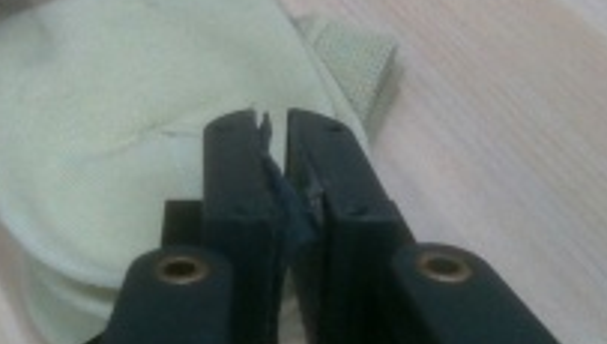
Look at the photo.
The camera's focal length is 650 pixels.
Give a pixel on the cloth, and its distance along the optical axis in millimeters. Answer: (103, 103), 137mm
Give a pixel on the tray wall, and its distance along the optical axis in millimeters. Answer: I can't find the tray wall in this picture.
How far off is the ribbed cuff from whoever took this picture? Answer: 161mm
